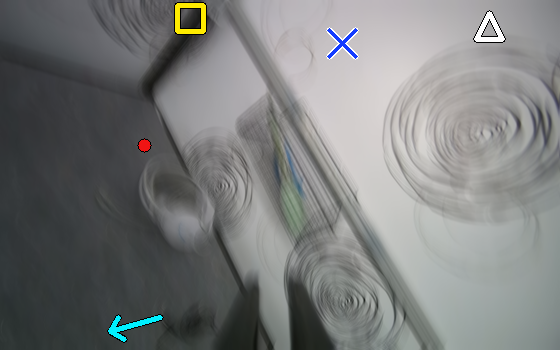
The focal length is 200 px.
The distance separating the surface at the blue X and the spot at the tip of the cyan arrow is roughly 73.6 centimeters.
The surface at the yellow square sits 62.2 centimeters from the camera.
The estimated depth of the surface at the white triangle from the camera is 37.7 centimeters.
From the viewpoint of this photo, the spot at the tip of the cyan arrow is 33.7 centimeters away.
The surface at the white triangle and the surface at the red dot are 84.5 centimeters apart.
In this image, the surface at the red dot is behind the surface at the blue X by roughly 9.1 centimeters.
